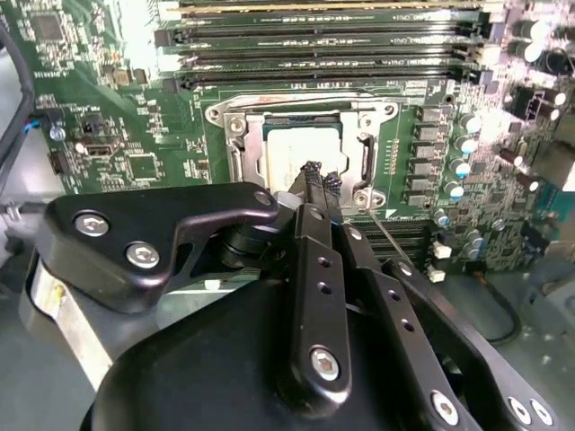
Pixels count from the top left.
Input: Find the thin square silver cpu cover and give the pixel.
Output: column 252, row 148
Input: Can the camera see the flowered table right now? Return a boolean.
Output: false
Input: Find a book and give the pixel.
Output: There isn't a book in this view.
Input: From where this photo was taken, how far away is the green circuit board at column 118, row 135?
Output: It's roughly 196 millimeters from the lens.
